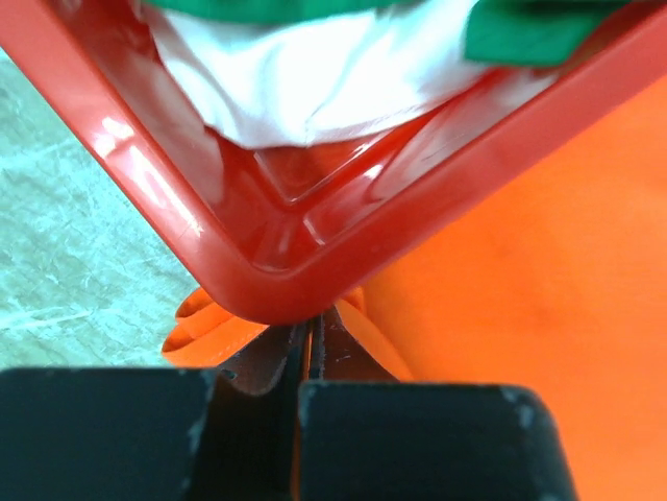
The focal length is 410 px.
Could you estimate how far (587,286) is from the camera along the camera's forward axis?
184 mm

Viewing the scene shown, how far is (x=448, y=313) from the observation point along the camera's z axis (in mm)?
185

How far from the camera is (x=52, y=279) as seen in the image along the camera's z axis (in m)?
0.176

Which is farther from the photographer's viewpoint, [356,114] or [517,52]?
[356,114]

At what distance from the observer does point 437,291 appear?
18.2 centimetres

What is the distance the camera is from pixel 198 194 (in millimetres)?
95

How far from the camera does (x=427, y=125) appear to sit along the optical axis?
0.520 feet

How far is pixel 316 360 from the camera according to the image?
0.086 meters

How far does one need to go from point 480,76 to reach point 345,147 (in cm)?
5.6

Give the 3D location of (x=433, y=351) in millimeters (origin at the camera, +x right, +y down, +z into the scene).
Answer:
(47, 45, 189)

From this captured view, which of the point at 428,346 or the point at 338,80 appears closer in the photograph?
the point at 338,80

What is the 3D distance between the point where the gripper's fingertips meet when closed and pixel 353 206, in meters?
0.038

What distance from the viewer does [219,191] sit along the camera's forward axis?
0.114 metres

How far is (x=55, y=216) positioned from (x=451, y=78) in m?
0.168

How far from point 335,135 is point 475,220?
0.070 m

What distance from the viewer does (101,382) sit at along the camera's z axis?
0.110ft

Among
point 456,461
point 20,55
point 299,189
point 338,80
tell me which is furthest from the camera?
point 299,189

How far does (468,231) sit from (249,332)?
10.0cm

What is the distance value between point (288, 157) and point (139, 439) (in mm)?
142

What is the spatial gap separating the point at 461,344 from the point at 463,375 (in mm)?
16

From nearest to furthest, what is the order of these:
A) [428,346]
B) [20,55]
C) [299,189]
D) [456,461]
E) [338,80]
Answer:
1. [456,461]
2. [20,55]
3. [338,80]
4. [299,189]
5. [428,346]

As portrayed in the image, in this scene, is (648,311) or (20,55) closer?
(20,55)

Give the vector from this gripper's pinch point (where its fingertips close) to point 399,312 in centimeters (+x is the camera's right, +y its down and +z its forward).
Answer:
(3.6, 0.9, 3.5)

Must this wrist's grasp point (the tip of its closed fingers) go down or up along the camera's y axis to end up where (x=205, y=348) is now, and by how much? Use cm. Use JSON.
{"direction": "down", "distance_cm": 1.9}

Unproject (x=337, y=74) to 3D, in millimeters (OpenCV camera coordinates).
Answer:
(2, -61, 140)

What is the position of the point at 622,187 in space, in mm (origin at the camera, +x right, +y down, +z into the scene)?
(126, -28, 175)

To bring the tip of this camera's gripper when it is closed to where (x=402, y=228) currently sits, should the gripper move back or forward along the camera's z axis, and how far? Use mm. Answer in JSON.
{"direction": "back", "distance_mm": 52}
